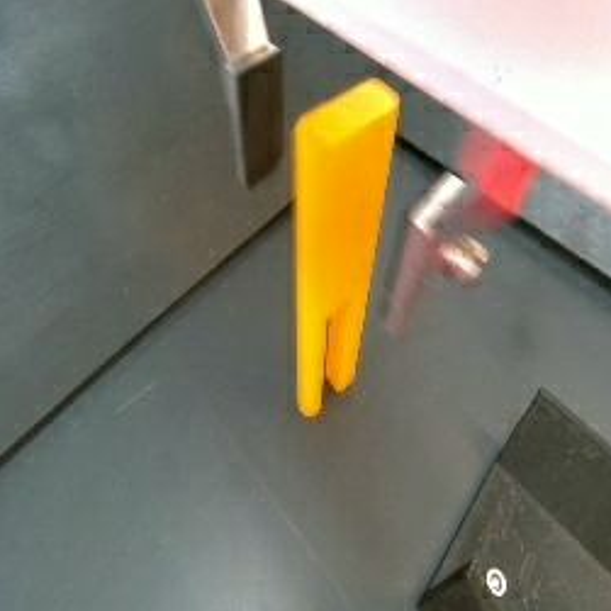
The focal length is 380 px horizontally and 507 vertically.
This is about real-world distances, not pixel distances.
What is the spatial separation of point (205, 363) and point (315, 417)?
0.263 feet

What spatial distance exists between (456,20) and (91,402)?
26.0 centimetres

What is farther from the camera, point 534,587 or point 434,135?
point 434,135

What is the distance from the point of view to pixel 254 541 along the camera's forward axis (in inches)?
8.22

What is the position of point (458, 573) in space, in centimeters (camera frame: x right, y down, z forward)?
(5.8, 7.7, 14.4)

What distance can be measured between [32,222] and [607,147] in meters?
0.272

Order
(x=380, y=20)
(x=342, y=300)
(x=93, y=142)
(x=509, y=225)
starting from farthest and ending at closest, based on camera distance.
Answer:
(x=509, y=225) > (x=93, y=142) > (x=342, y=300) > (x=380, y=20)

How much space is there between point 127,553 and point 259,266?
168mm

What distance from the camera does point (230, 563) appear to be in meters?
0.204

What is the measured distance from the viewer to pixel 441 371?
255 millimetres

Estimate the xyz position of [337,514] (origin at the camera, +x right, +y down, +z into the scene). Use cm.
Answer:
(1.8, 8.9, 21.4)

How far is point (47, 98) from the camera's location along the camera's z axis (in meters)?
0.229

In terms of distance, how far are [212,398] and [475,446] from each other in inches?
6.54

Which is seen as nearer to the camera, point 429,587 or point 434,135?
point 429,587

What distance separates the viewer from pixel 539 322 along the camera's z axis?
0.272m

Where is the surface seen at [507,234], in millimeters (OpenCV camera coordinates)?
(164, -43, 311)

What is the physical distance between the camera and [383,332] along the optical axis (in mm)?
269

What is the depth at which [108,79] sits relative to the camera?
0.246 metres

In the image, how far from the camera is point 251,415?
0.796 feet

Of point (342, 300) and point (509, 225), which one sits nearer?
point (342, 300)

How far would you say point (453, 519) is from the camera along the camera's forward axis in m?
0.213

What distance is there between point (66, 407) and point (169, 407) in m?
0.068

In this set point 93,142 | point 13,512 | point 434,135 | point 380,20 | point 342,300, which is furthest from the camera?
point 434,135
